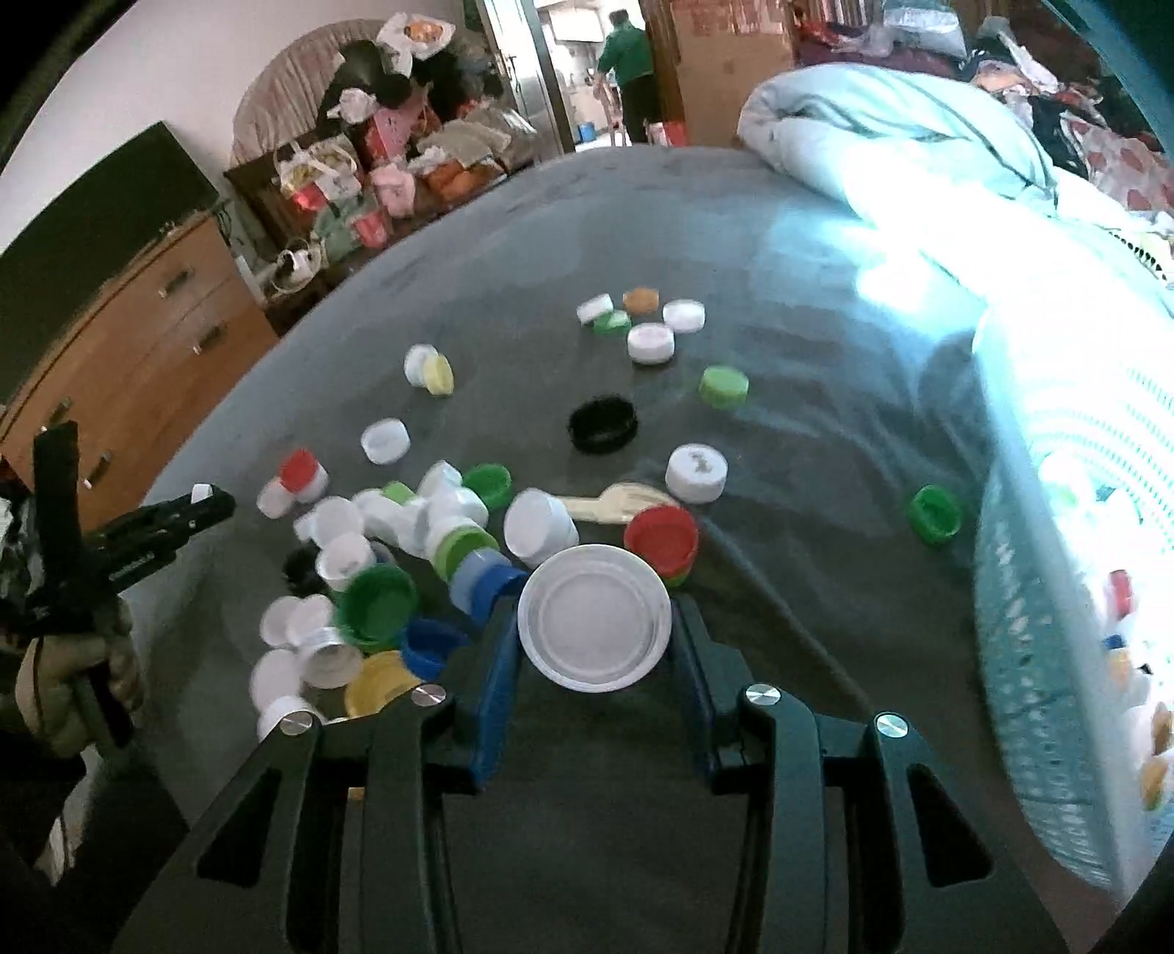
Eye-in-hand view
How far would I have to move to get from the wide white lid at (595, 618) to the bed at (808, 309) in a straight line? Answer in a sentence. The wide white lid at (595, 618) and the bed at (808, 309) are 33.8 centimetres apart.
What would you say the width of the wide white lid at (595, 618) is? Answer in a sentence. The physical width of the wide white lid at (595, 618) comes out to 3.9 centimetres.
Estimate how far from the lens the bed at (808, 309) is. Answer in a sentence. The distance from the camera to the bed at (808, 309) is 32.4 centimetres.
